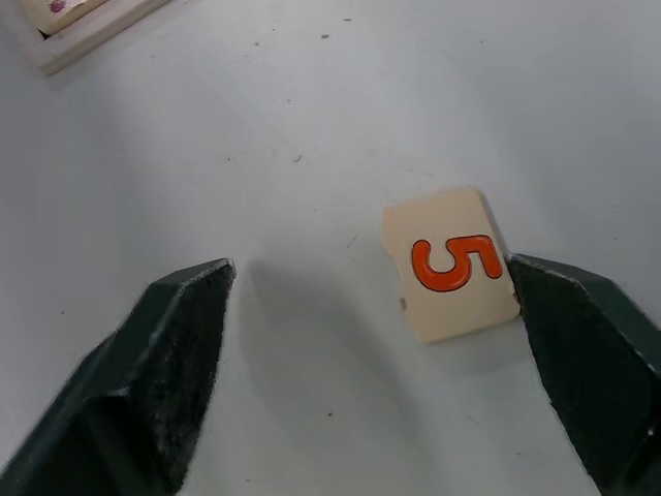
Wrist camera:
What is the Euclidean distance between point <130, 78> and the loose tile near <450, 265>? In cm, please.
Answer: approx. 11.7 cm
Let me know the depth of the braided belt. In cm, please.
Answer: No braided belt in view, so I can't say.
